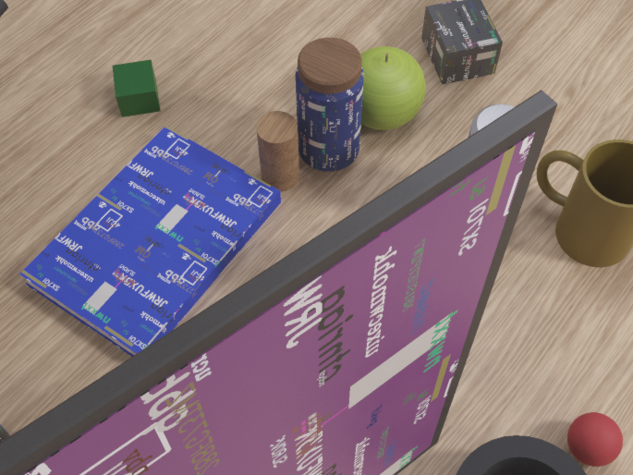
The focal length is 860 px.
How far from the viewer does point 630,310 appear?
775mm

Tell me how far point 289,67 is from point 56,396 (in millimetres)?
419

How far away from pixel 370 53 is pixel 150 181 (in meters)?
0.246

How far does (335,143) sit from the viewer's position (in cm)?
81.4

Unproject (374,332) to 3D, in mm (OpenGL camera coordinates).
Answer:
(23, -38, -345)

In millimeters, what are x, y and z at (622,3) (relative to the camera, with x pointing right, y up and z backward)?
(346, 265, -979)

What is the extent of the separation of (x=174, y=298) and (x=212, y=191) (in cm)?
11.7

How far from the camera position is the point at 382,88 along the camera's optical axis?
0.825m

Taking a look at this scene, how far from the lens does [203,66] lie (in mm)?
932

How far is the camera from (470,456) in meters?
0.657

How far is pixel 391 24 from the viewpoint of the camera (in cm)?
96.3

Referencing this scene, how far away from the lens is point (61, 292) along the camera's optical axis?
0.766 metres

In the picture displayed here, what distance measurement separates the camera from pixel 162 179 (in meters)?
0.830

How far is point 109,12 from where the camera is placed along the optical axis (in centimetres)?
97.5

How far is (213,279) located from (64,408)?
55.1 cm

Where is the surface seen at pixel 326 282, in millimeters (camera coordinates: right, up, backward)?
(3, -14, -279)
